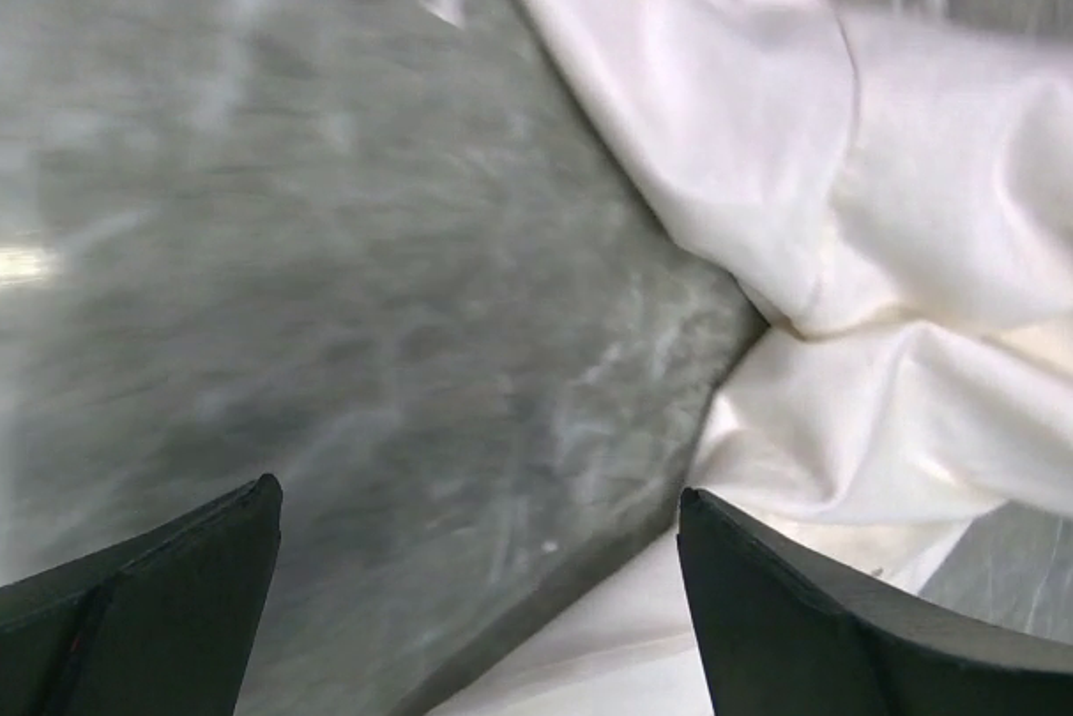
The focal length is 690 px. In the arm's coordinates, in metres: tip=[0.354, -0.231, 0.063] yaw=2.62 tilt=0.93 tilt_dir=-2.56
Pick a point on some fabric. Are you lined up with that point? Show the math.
Fabric: at (867, 161)
Spot straight below the gripper: (391, 468)
Gap right in the image ≈ 0.116 m
Gap up in the image ≈ 0.086 m
Image right, in the arm's axes = (cos(yaw), sin(yaw)) = (cos(2.62), sin(2.62)) = (-0.867, 0.498)
Image up, in the arm's axes = (-sin(yaw), cos(yaw)) = (-0.498, -0.867)
Move = gap right × image right + gap up × image up = 0.116 × (-0.867, 0.498) + 0.086 × (-0.498, -0.867) = (-0.143, -0.017) m
Goal = tip + move = (0.354, -0.231) + (-0.143, -0.017) = (0.211, -0.248) m
Length of the move = √((-0.143)² + (-0.017)²) = 0.144 m
Lined up (within 0.02 m)? 0.144 ≥ 0.02, so no
